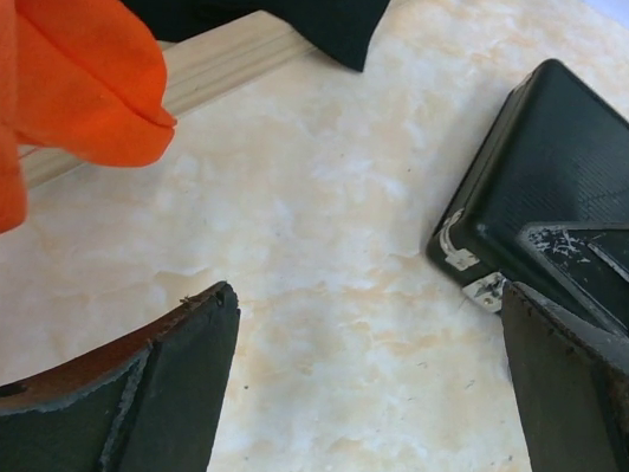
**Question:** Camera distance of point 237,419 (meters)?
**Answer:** Point 237,419 sits about 0.280 m away.

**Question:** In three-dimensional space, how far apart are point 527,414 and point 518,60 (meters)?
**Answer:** Close to 0.444 m.

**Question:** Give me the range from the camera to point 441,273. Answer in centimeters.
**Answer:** 35.8 cm from the camera.

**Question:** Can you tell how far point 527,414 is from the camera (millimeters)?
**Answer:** About 122 mm from the camera.

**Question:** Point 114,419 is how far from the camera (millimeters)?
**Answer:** I'd say 82 mm.

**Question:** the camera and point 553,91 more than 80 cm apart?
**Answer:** no

